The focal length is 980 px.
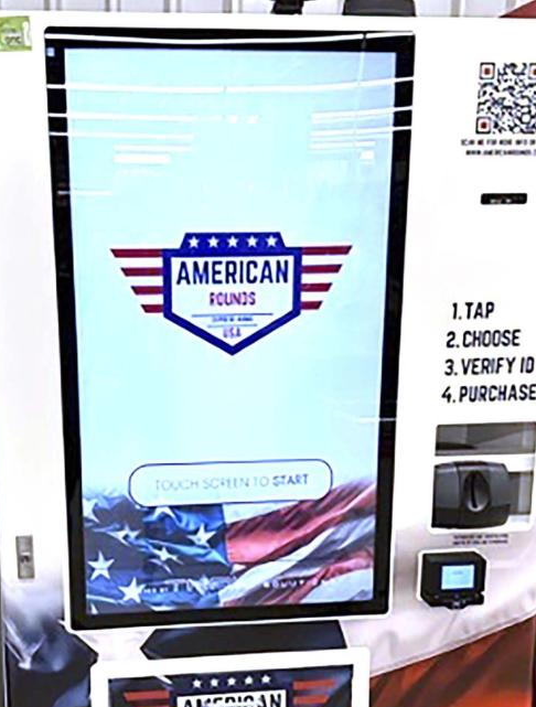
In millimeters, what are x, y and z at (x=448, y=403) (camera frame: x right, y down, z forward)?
(364, 105, 2038)

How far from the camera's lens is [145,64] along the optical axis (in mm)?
1846

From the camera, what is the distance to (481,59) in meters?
1.97

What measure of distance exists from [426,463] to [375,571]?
0.25 m

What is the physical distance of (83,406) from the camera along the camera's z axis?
1.89 metres

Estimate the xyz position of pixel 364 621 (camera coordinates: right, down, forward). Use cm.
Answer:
(21, 57, 207)

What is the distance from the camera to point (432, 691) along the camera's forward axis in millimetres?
2115

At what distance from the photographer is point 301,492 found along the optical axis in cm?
200

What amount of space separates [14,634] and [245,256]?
2.91 ft

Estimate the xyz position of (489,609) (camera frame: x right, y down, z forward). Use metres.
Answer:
(0.48, 0.56, 2.13)

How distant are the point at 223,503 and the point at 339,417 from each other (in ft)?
0.95

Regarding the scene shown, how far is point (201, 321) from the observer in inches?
75.2

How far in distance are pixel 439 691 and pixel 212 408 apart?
81cm

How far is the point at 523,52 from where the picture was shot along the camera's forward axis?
199 centimetres

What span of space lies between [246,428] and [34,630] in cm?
59

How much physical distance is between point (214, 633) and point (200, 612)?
0.06m

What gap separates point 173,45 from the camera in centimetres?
185

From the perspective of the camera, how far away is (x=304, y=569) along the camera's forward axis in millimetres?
2024
